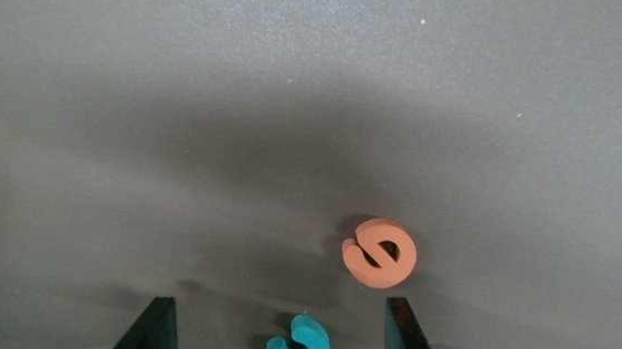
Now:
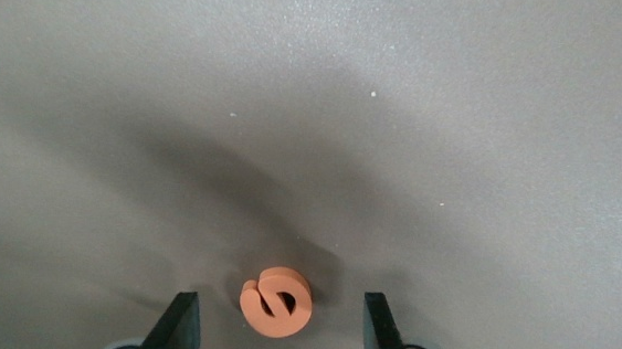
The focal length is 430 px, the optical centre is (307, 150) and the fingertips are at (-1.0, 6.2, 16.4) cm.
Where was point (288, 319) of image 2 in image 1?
[395, 267]
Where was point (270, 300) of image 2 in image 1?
[373, 251]
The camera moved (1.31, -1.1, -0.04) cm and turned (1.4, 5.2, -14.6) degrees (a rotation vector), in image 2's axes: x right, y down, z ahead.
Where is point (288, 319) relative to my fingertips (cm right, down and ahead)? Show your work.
In image 1: (395, 267)
Lens distortion: small
Corrected for the turn = (395, 267) rotated by (-1.4, -5.2, 14.6) degrees = (323, 290)
Disparity in x = 323 - 288 = 35 px
Pixels from centre = 323 - 307 = 16 px
Depth = (focal length × move right - pixels from centre × move ahead) / disparity = (430 × 1.31 - 16 × (-0.04)) / 35 = (563.3 - (-0.64)) / 35 = 563.94 / 35 = 16.1 cm
Right of the camera = (x - centre x) × depth / focal length = (288 - 307) × 16.1 / 430 = -0.7 cm
Down from the camera = (y - centre y) × depth / focal length = (319 - 150) × 16.1 / 430 = 6.3 cm
Offset = (right, down, depth) - fingertips = (-0.7, 6.3, 16.1) - (-1.0, 6.2, 16.4) = (0.3, 0.1, -0.3) cm
Would closing now pinch that exact spot? yes
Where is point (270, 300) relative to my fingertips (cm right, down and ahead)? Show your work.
In image 1: (373, 251)
Lens distortion: small
Corrected for the turn = (373, 251) rotated by (-1.4, -5.2, 14.6) degrees = (305, 270)
Disparity in x = 305 - 270 = 35 px
Pixels from centre = 305 - 307 = -2 px
Depth = (focal length × move right - pixels from centre × move ahead) / disparity = (430 × 1.31 - (-2) × (-0.04)) / 35 = (563.3 - 0.08) / 35 = 563.22 / 35 = 16.1 cm
Right of the camera = (x - centre x) × depth / focal length = (270 - 307) × 16.1 / 430 = -1.4 cm
Down from the camera = (y - centre y) × depth / focal length = (300 - 150) × 16.1 / 430 = 5.6 cm
Offset = (right, down, depth) - fingertips = (-1.4, 5.6, 16.1) - (-1.0, 6.2, 16.4) = (-0.4, -0.6, -0.3) cm
Would closing now pinch that exact spot? yes
